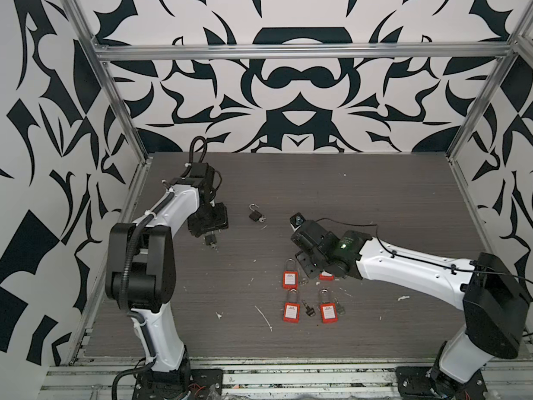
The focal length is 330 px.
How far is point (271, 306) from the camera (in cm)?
87.8
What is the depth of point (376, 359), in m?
0.805
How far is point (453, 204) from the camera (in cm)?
112.6
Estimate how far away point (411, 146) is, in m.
1.275
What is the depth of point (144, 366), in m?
0.618
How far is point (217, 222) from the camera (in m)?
0.876
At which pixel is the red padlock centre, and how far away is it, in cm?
(329, 313), 84.7 cm
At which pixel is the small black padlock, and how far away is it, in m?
(255, 215), 1.065 m
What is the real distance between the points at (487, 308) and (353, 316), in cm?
46.7
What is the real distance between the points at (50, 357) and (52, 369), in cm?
2.6
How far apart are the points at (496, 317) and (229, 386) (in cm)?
59.6
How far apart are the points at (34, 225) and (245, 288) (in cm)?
53.4
